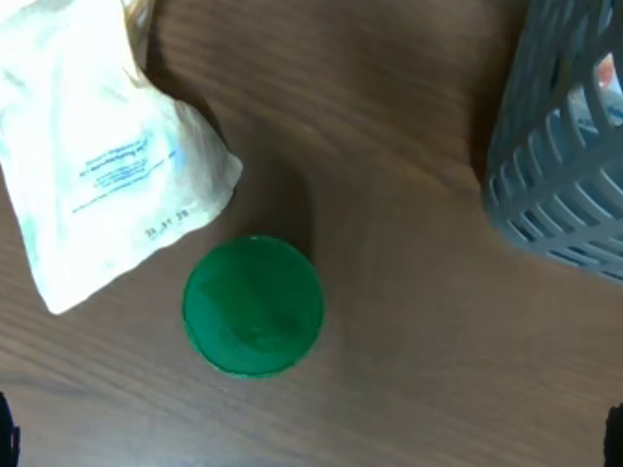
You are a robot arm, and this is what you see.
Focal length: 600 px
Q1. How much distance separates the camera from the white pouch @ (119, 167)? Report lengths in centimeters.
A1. Roughly 32.9 cm

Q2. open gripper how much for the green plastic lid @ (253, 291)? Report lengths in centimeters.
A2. Roughly 6.3 cm

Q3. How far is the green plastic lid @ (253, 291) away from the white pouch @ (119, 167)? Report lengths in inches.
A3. Roughly 4.4 in

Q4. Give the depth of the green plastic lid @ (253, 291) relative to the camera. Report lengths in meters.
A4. Roughly 0.277 m

